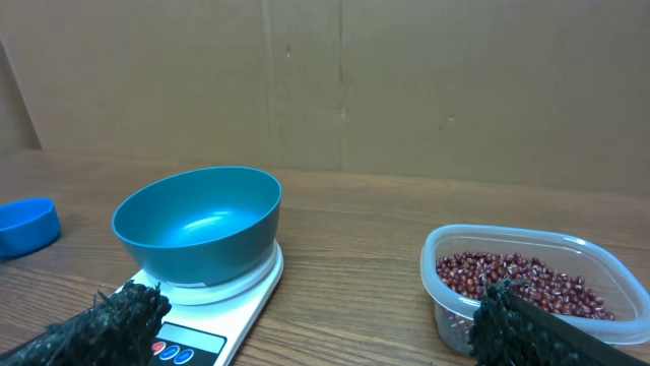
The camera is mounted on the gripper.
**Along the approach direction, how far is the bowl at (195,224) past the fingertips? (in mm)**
275 millimeters.

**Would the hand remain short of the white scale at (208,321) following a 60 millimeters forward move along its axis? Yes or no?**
Yes.

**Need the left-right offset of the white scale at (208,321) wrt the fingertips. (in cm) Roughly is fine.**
Left: 10 centimeters.

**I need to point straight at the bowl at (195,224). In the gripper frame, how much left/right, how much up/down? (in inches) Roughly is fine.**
Left: 6 inches, then down: 6 inches.

